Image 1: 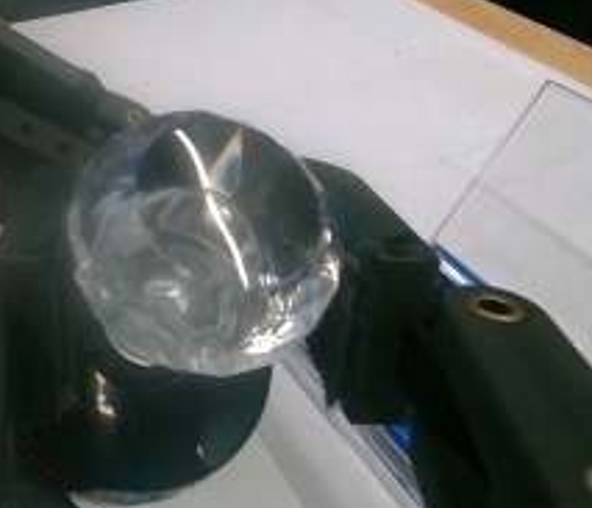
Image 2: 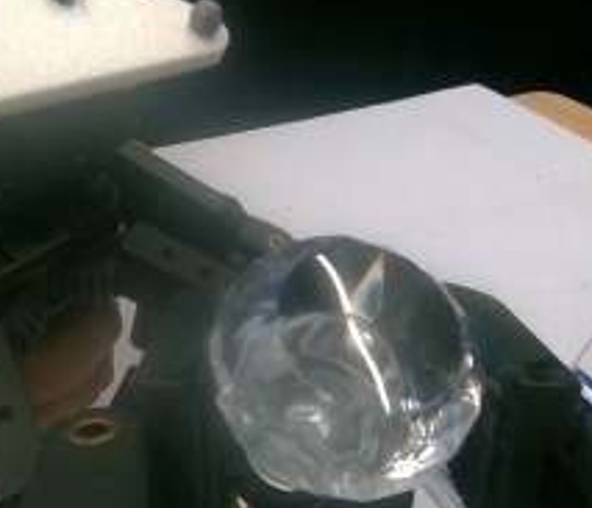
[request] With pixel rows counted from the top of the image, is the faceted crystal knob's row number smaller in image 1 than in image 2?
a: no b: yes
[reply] b
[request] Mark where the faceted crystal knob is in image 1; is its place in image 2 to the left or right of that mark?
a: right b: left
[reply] a
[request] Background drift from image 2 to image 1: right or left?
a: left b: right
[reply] a
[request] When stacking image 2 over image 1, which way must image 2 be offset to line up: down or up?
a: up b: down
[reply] a
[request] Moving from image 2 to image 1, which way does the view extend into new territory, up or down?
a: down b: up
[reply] a
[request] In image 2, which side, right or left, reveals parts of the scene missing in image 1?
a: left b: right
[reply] a
